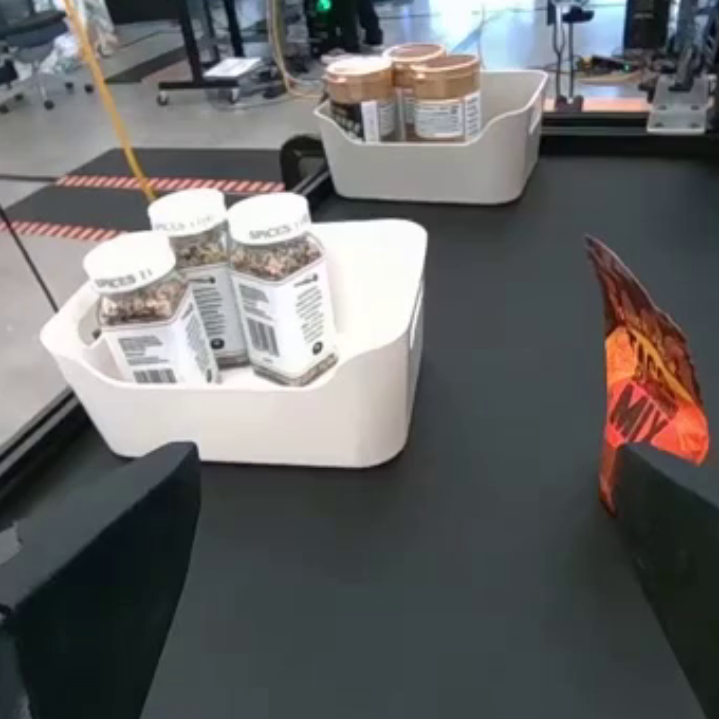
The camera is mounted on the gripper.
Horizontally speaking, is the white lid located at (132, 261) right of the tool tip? Nope
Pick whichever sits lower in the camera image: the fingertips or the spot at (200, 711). The spot at (200, 711)
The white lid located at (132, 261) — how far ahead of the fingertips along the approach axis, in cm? 25.2 cm
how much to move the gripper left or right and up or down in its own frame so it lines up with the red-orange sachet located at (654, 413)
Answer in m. Right: 0.120 m; down: 0.062 m
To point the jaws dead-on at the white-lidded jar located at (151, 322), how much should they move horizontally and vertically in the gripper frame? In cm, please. Left: 11.0 cm; down: 4.6 cm
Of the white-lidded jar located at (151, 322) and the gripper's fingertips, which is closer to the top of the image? The white-lidded jar located at (151, 322)
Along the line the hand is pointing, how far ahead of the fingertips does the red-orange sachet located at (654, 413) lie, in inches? 6.5 in
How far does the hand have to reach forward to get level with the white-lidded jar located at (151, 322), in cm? 24.5 cm
